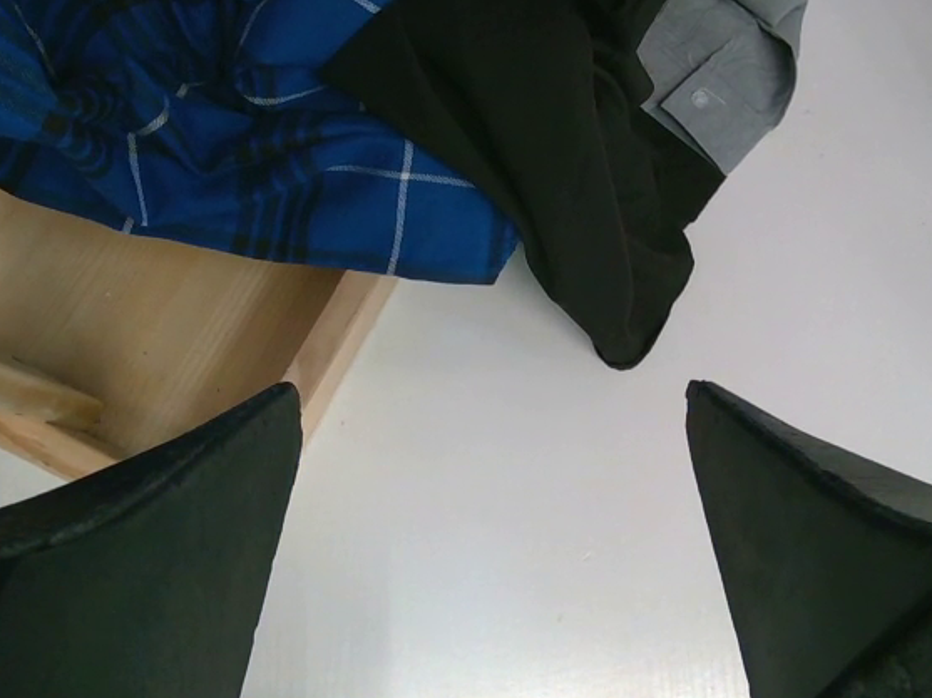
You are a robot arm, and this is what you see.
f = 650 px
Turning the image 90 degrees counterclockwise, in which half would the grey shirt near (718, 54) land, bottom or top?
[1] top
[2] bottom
1
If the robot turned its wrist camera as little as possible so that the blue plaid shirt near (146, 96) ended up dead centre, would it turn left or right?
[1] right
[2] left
2
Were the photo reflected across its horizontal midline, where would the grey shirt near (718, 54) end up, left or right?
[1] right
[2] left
1
